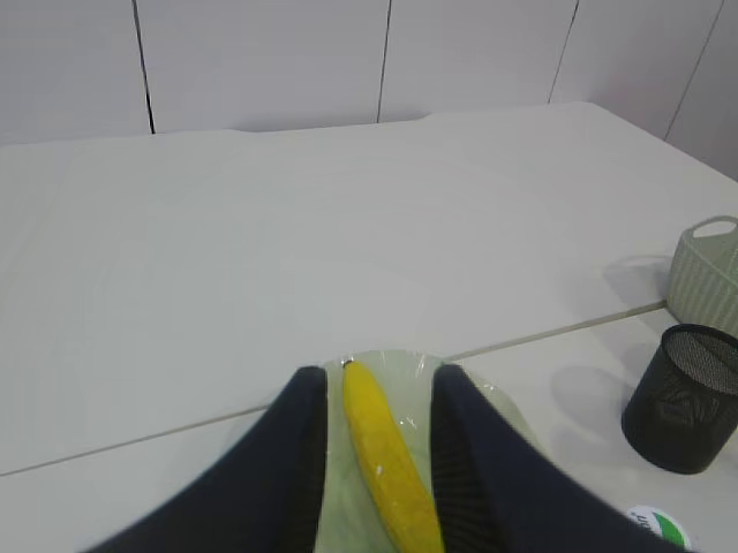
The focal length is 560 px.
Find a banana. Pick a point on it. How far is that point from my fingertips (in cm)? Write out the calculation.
Where the fingertips would meet: at (381, 407), depth ≈ 12.0 cm
Banana: at (406, 507), depth ≈ 40.6 cm
Forward = object depth - fingertip depth = 40.6 - 12.0 = 28.6 cm
Right of the fingertips ≈ 2.3 cm
Down from the fingertips ≈ 14.6 cm
Total distance = √(forward² + right² + down²) = √(28.6² + 2.3² + 14.6²) = 32.2 cm
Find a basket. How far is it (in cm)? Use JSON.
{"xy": [703, 282], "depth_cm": 61.4}
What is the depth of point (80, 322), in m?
0.58
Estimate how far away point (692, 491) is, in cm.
48.4
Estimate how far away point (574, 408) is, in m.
0.55
